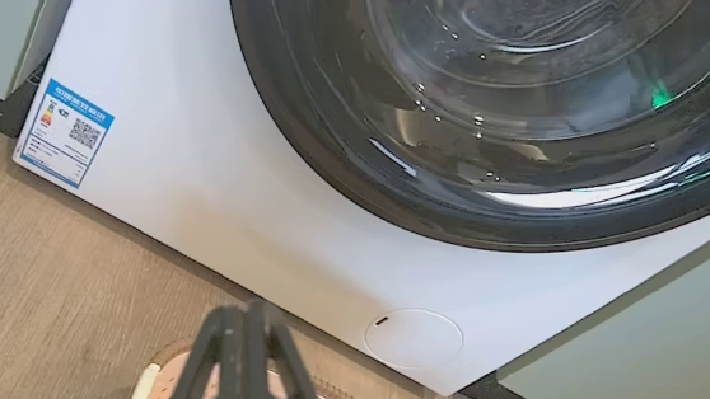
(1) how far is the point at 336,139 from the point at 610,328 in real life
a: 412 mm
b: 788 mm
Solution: a
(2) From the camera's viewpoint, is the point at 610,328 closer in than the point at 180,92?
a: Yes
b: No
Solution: b
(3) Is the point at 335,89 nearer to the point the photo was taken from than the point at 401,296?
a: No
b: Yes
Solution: b
